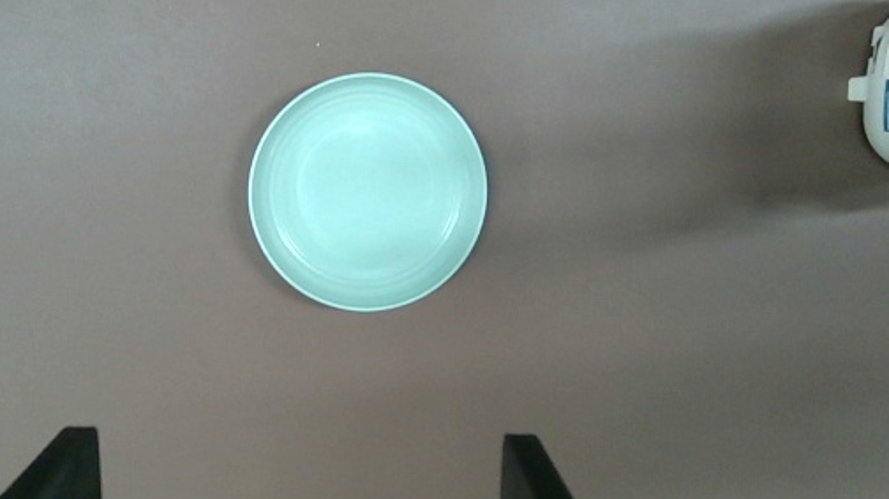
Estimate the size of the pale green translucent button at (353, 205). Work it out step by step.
Actual span ≈ 18.6 cm
Endpoints: (283, 276), (451, 108)
Span in the image = √((451 - 283)² + (276 - 108)²) = 238 px
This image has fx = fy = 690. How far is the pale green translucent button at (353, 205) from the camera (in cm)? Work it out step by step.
Depth = focal length · actual span / span in the image = 690 · 18.6 / 238 = 53.9 cm
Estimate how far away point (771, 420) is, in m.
0.57
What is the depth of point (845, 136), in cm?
54.2
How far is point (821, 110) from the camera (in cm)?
53.8
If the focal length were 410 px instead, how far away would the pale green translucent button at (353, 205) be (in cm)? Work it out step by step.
Depth = focal length · actual span / span in the image = 410 · 18.6 / 238 = 32.0 cm
